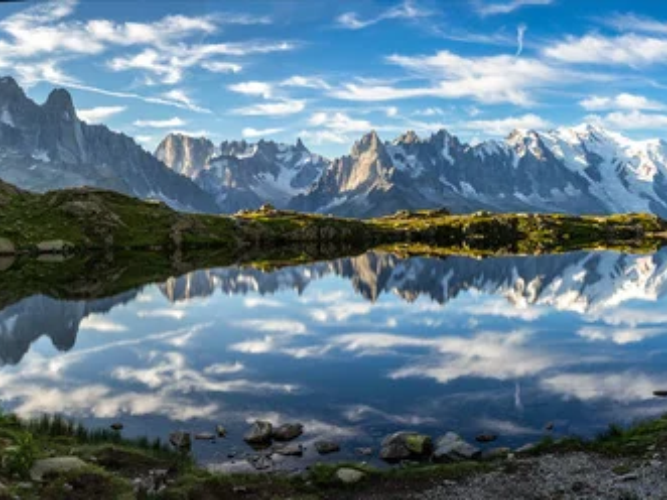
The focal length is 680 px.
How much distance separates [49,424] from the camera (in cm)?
3410

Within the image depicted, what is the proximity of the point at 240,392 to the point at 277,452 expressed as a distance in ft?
41.1

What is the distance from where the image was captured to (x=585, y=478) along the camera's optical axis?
27.8 metres

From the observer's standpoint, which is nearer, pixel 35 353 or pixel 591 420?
pixel 591 420

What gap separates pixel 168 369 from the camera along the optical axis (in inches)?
2026

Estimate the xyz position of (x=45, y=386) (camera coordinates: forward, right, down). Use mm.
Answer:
(45394, -19497, 9207)

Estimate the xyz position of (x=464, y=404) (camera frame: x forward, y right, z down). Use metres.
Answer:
(42.37, 8.09, 9.57)

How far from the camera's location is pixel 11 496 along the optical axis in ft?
67.8

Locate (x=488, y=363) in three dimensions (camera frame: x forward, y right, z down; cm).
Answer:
(5400, 1221, 900)

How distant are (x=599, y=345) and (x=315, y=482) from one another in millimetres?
43409

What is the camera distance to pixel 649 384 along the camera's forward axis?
48.0 m

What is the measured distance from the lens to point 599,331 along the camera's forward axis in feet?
233

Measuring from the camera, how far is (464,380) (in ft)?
159

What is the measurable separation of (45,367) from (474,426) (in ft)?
107

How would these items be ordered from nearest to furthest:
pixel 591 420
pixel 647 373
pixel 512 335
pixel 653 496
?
pixel 653 496
pixel 591 420
pixel 647 373
pixel 512 335

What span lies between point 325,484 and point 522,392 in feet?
72.7

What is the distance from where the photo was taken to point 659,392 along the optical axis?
45.4m

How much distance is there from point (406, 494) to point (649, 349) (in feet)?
141

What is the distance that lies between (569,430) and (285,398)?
17.2 meters

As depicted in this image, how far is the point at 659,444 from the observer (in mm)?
31627

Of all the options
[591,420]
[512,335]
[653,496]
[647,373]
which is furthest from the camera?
[512,335]

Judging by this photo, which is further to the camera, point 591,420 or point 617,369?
point 617,369

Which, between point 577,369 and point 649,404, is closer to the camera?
point 649,404
